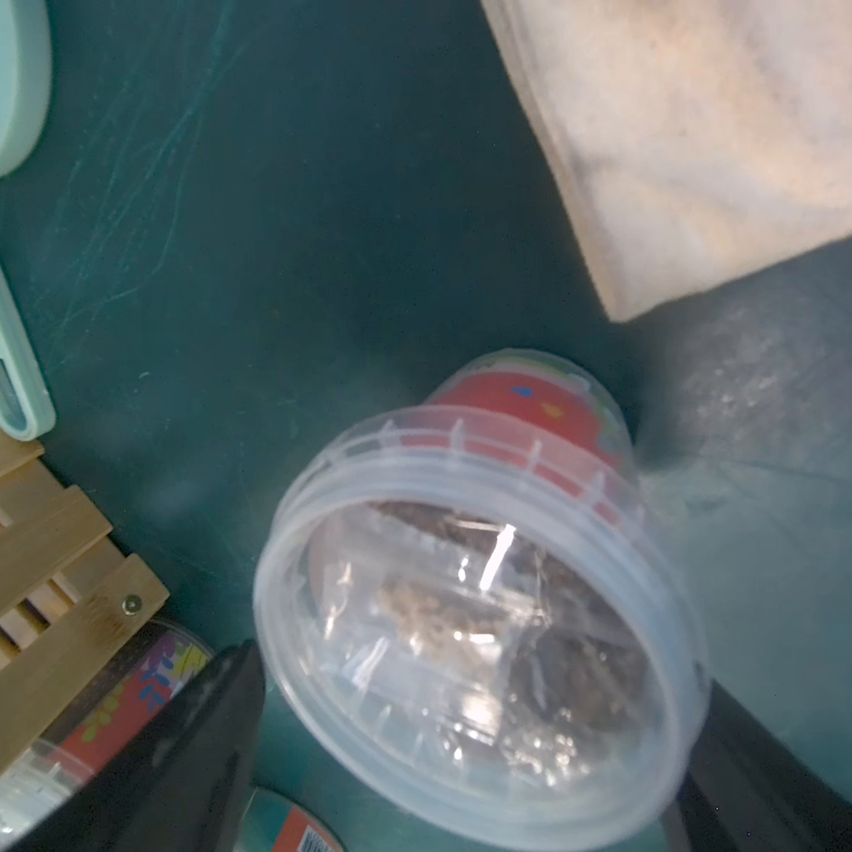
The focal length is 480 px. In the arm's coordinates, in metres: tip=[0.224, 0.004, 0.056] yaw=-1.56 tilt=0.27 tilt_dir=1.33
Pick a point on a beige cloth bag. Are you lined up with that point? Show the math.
Beige cloth bag: pixel (741, 129)
Spot straight below the gripper: (442, 676)
Offset right in the image ≈ 0.043 m
Offset up in the image ≈ 0.093 m
Image right, in the arm's axes = (cos(yaw), sin(yaw)) = (cos(-1.56), sin(-1.56)) = (0.011, -1.000)
Image up, in the arm's axes = (-sin(yaw), cos(yaw)) = (1.000, 0.011)
Move = offset right × image right + offset up × image up = 0.043 × (0.011, -1.000) + 0.093 × (1.000, 0.011) = (0.093, -0.042) m
Target = tip + move = (0.224, 0.004) + (0.093, -0.042) = (0.317, -0.038) m
Distance to move = √(0.093² + (-0.042)²) = 0.102 m
Lined up (within 0.02 m)? 0.102 ≥ 0.02, so no
